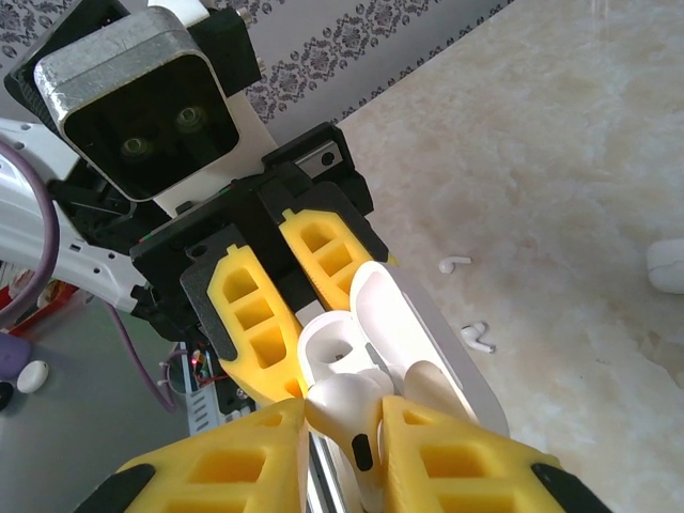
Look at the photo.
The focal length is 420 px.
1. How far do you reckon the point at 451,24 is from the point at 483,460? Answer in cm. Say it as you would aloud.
seventy-seven centimetres
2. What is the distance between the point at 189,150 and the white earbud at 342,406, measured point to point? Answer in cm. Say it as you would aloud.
nine centimetres
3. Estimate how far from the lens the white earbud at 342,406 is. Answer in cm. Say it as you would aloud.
eight centimetres
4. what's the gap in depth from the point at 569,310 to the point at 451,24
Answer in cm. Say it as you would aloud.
thirty-three centimetres
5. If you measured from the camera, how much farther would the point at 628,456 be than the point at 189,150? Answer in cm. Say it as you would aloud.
seventeen centimetres
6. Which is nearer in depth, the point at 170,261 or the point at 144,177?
the point at 144,177
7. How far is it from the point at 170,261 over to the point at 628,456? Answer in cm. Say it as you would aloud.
thirty-three centimetres
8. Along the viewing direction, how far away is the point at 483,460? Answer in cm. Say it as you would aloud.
seven centimetres
